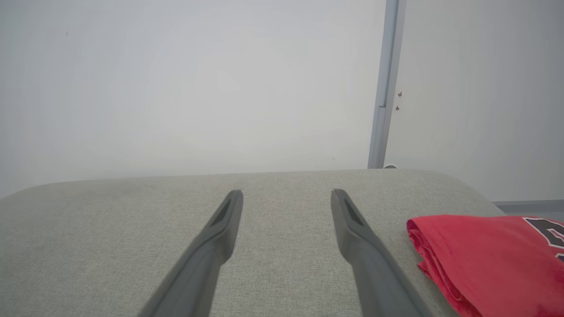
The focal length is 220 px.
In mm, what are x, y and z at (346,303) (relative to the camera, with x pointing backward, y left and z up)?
(-211, -63, -146)

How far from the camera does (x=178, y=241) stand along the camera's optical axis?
0.307 metres

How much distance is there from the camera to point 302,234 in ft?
0.972

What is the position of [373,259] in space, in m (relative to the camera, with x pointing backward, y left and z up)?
(-0.069, -0.029, -0.033)

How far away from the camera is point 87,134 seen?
659 millimetres

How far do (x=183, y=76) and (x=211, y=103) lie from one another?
99 mm

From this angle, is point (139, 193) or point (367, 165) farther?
point (367, 165)

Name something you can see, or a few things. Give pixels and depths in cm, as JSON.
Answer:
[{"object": "garment", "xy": [488, 259], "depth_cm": 20.4}]

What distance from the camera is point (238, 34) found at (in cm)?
55.0

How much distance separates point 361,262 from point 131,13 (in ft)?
2.354

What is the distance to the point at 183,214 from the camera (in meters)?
0.363

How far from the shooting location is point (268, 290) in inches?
9.08

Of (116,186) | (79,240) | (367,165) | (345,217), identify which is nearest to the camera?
(345,217)

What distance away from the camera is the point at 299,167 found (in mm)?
695

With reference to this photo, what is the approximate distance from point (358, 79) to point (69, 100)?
83.5cm

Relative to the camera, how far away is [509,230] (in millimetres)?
233

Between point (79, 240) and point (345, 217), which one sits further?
point (79, 240)

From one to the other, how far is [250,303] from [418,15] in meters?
0.704
